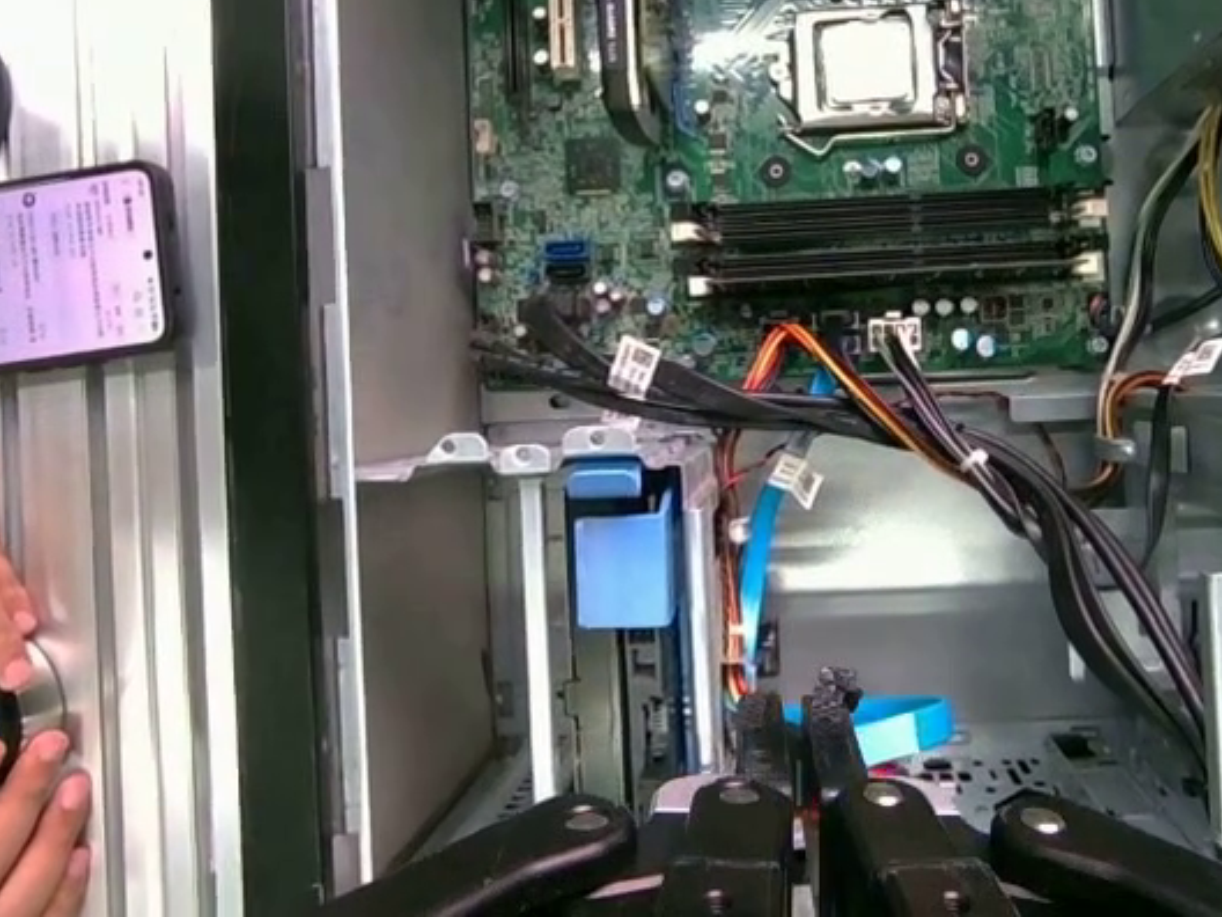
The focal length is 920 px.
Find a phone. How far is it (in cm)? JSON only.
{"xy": [79, 262], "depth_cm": 38.0}
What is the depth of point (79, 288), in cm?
38.0
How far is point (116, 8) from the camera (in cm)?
39.4
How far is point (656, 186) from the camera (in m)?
0.358
